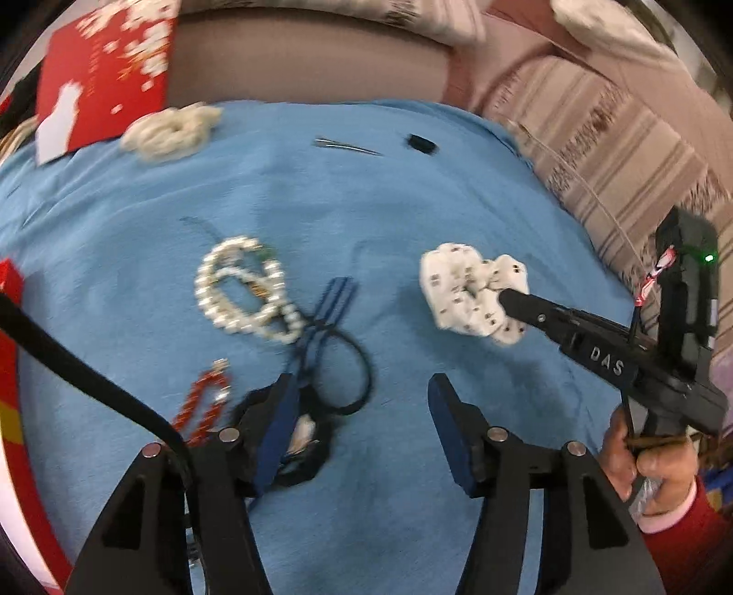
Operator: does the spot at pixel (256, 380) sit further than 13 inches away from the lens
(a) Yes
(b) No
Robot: (b)
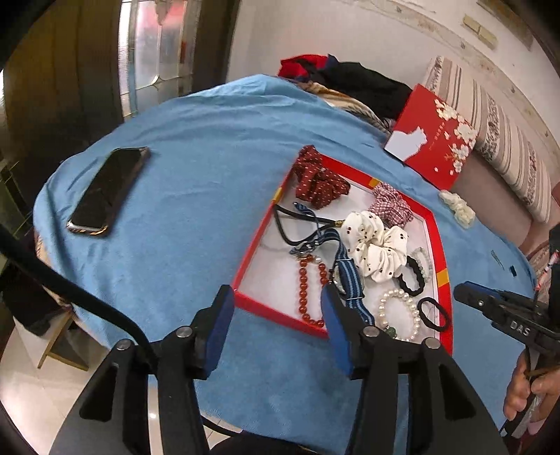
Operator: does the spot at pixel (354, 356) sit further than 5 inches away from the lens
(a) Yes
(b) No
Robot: (b)
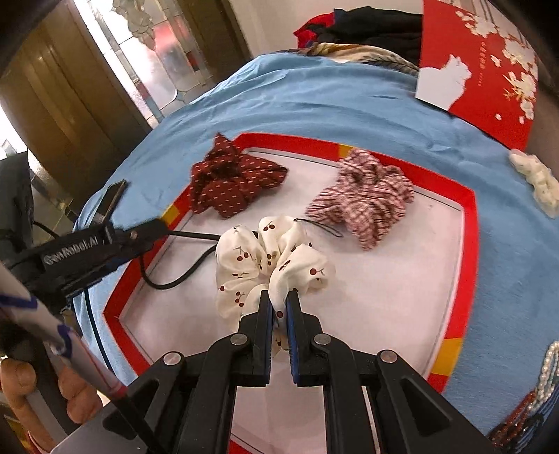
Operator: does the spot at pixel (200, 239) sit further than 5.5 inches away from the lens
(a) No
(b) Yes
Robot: (b)
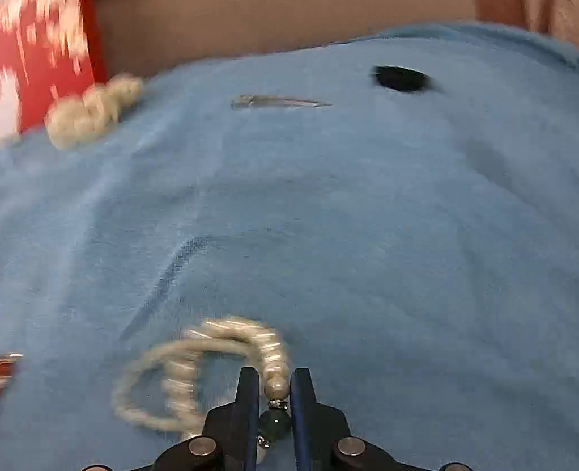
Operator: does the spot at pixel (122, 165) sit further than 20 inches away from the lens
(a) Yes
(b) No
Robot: (b)
